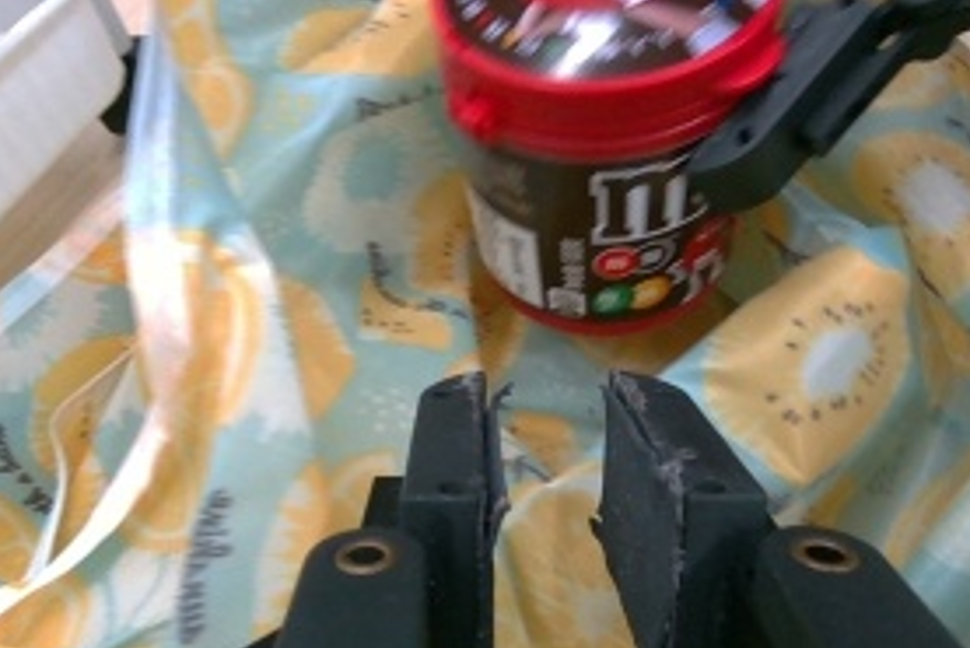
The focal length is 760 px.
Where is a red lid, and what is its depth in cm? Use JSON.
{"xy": [604, 54], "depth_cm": 12.9}
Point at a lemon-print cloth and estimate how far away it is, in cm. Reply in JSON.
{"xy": [148, 425], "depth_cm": 12.7}
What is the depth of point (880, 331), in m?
0.123
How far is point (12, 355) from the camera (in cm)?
18.0
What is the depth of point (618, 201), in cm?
14.6
